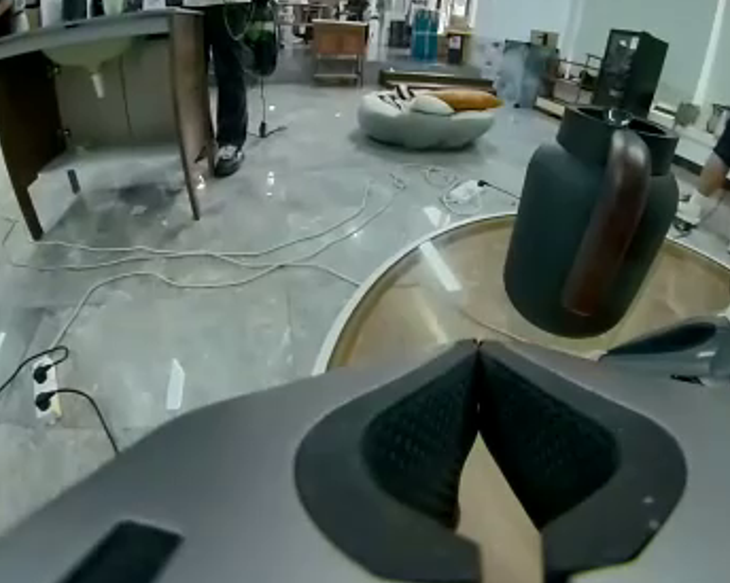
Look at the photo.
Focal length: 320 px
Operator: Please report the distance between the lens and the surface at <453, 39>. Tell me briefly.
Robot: Looks like 389 cm.
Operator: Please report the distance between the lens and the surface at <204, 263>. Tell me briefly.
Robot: Looks like 109 cm.
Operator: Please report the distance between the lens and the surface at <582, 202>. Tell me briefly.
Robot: Looks like 18 cm.
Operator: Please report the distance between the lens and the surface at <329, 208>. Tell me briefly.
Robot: Looks like 132 cm.
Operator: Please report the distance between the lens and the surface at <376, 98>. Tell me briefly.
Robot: Looks like 178 cm.
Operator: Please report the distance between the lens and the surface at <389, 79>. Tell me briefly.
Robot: Looks like 320 cm.
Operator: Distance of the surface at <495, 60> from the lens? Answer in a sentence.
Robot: I'd say 318 cm.
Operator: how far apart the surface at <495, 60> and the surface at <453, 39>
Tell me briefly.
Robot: ~126 cm
